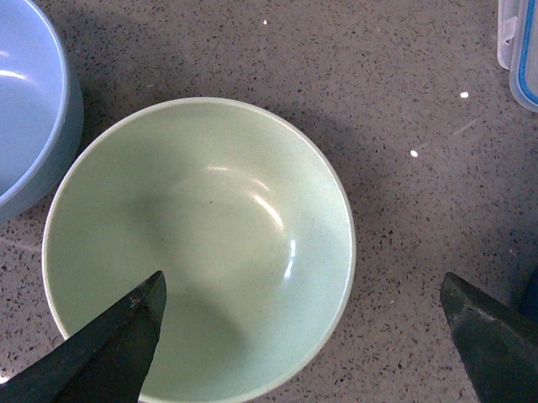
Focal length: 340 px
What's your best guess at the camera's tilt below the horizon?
79°.
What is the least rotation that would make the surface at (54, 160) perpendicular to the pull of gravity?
80°.
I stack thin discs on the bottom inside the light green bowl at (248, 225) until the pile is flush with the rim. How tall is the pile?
5.7 cm.
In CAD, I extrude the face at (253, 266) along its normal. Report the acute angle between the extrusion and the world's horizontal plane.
86°.
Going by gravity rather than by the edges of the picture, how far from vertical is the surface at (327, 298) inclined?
15°.
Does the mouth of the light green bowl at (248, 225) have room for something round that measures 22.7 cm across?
No.
